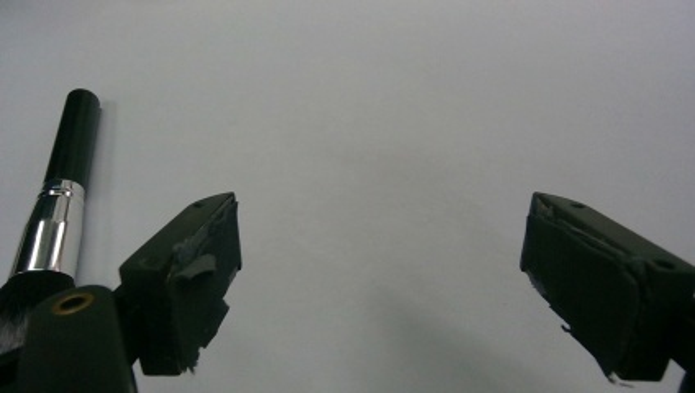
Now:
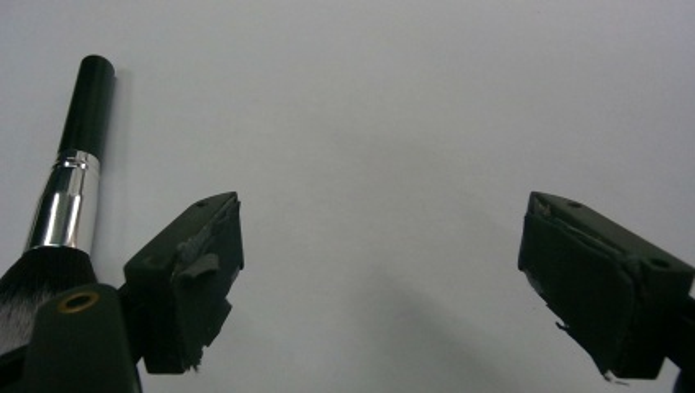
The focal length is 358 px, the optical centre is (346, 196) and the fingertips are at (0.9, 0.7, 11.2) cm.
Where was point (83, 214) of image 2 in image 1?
[67, 240]
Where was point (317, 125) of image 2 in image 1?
[303, 141]
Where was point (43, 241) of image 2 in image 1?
[27, 266]
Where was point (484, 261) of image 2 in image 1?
[479, 267]
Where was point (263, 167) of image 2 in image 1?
[249, 184]
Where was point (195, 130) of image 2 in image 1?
[179, 153]
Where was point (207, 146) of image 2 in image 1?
[191, 168]
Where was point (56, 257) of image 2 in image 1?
[40, 281]
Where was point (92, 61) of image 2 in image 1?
[78, 94]
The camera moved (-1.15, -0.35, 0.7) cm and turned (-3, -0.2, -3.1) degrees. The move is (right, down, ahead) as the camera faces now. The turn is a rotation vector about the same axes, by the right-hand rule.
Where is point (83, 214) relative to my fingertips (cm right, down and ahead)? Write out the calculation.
In image 1: (67, 240)
Lens distortion: small, but the shift is too small to rely on once the turn is undone
Depth by eye ≈ 15.1 cm
Right of the camera = (x - centre x) × depth / focal length = (83 - 346) × 15.1 / 358 = -11.1 cm
Down from the camera = (y - centre y) × depth / focal length = (214 - 196) × 15.1 / 358 = 0.8 cm
From the fingertips = (right, down, depth) - fingertips = (-11.1, 0.8, 15.1) - (0.9, 0.7, 11.2) = (-12.0, 0.1, 3.9) cm
If I closed now, would that point be between the fingertips? no
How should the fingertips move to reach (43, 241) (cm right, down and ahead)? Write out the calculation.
In image 1: (27, 266)
Lens distortion: small
With the camera's turn undone = (27, 266) rotated by (3, 0.2, 3.1) degrees = (29, 229)
Shift in x = 29 - 43 = -14 px
Pixels from centre = 29 - 346 = -317 px
Depth = (focal length × move right - pixels from centre × move ahead) / shift = (358 × (-1.15) - (-317) × 0.7) / (-14) = (-411.7 - (-221.9)) / (-14) = -189.8 / (-14) = 13.6 cm
Right of the camera ≈ -11.7 cm
Down from the camera ≈ 1.8 cm
From the fingertips = (right, down, depth) - fingertips = (-11.7, 1.8, 13.6) - (0.9, 0.7, 11.2) = (-12.6, 1.1, 2.4) cm
If I closed now, would that point be between the fingertips? no
